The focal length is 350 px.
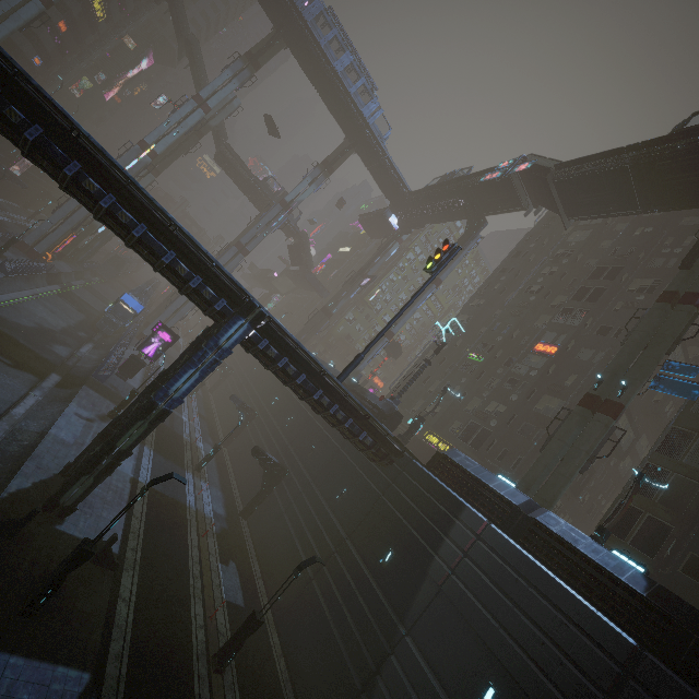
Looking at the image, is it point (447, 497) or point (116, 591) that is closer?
point (116, 591)

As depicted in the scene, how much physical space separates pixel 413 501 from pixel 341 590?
583cm

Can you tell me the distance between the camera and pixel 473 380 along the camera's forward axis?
119 ft

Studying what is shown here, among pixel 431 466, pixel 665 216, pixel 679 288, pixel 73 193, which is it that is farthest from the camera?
pixel 665 216

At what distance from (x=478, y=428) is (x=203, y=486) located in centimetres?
2352

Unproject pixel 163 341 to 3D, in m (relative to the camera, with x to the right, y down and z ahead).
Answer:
(-17.33, -0.76, 32.53)

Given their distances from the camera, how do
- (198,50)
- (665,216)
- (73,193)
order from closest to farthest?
(73,193), (665,216), (198,50)

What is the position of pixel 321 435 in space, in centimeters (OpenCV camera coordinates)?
(-227, 700, 2855)

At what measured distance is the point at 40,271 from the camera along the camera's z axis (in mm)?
38406

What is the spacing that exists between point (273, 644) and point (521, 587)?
1295 cm

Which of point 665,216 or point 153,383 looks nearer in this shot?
point 153,383

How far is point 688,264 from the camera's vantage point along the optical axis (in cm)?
2297

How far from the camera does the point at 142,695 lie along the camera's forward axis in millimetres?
11359

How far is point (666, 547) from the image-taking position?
62.4 ft

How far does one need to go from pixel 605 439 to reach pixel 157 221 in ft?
81.1

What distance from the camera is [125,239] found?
13641mm

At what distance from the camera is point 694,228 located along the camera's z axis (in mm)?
33406

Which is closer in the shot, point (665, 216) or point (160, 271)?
point (160, 271)

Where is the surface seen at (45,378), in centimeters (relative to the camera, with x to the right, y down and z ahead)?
(-2007, 191, 2306)

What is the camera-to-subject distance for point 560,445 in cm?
2061

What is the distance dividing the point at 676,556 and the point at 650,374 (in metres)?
10.0

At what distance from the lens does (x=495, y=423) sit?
101 feet

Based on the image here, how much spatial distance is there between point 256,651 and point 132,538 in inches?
314
